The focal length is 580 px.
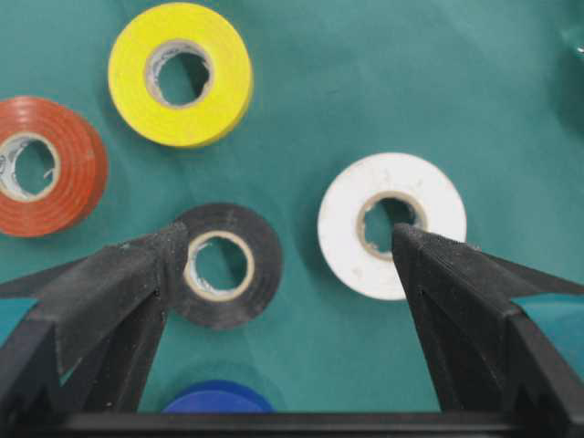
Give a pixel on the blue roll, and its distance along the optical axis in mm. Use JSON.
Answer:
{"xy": [217, 397], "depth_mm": 306}

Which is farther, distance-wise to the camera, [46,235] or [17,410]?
[46,235]

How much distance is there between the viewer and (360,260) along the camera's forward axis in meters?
0.299

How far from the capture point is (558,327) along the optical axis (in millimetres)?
91

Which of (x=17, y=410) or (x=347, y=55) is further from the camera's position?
(x=347, y=55)

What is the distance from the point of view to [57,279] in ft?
0.358

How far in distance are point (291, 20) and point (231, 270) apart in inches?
5.58

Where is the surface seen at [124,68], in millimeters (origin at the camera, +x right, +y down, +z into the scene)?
(-84, -76, 305)

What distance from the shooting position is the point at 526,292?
0.104m

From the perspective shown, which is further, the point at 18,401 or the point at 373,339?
the point at 373,339

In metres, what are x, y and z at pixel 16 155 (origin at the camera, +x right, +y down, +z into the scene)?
(-0.149, -0.033, 0.323)

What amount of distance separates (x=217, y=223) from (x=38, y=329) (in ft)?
0.708

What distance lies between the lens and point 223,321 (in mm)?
305

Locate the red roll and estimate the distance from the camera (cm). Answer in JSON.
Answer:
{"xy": [46, 165], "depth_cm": 32.5}

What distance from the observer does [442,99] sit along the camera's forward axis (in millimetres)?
315

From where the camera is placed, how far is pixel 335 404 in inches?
12.64

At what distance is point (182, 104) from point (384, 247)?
0.447 feet

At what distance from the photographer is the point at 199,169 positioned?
32.2 cm

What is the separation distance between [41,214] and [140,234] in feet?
0.173
